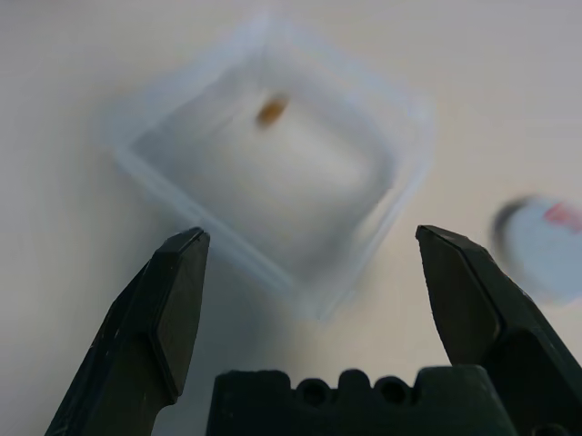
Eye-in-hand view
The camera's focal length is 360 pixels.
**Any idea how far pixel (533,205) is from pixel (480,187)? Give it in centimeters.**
2.6 centimetres

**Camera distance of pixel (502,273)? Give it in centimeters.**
8.8 centimetres

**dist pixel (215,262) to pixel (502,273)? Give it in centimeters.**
11.2 centimetres

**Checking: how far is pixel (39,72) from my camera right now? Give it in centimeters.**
19.8 centimetres

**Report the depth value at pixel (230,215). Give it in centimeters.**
16.9 centimetres

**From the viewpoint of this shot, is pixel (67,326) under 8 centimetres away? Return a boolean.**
false

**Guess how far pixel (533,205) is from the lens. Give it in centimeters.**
17.8 centimetres

